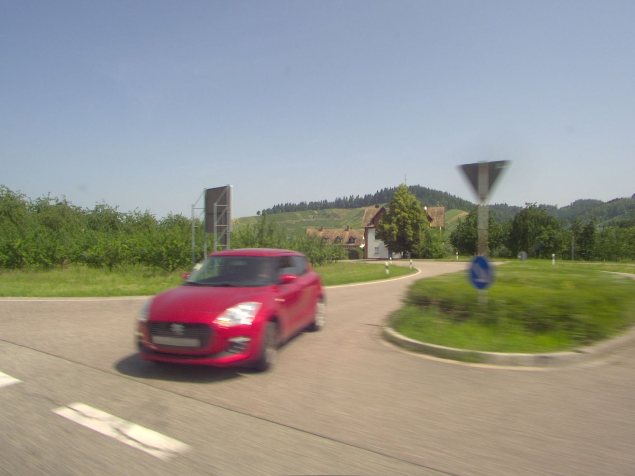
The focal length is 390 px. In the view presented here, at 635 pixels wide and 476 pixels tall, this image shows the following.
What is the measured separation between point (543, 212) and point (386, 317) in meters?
61.9

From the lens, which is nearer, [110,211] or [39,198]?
[39,198]

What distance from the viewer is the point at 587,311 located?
20.3 ft

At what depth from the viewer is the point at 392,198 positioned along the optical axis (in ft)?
239

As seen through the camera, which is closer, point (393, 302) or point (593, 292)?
point (593, 292)

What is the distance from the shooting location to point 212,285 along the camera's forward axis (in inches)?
211

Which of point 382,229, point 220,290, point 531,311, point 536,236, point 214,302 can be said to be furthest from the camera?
point 382,229

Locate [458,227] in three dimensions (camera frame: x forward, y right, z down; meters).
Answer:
(70.00, 25.58, -1.72)

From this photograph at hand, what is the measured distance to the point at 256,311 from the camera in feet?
15.2

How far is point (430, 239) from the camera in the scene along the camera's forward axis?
6763 cm

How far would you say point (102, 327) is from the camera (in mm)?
7509

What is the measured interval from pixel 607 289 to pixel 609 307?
5.11ft

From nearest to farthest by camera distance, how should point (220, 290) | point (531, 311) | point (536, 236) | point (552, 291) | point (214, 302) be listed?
1. point (214, 302)
2. point (220, 290)
3. point (531, 311)
4. point (552, 291)
5. point (536, 236)

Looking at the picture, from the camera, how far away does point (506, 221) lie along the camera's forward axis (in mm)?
74247

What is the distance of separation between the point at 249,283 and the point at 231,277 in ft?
4.37

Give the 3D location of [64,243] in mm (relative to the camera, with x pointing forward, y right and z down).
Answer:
(32319, -20768, 428)

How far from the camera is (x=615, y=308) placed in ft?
21.3

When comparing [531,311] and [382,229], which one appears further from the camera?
[382,229]

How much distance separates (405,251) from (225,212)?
5935 centimetres

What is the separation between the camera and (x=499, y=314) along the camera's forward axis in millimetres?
6428

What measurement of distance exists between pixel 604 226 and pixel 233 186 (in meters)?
61.7

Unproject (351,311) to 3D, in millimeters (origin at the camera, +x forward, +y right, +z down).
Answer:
(9415, 834, 1718)

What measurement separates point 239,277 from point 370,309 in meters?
4.27
